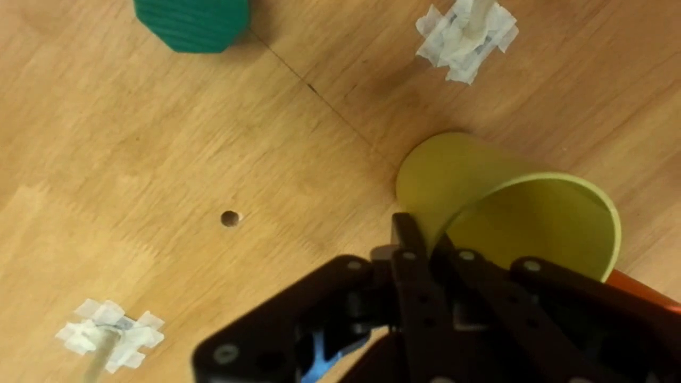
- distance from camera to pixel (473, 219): 8.8 inches.
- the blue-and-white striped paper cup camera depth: No blue-and-white striped paper cup in view.
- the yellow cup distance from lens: 6.5 inches.
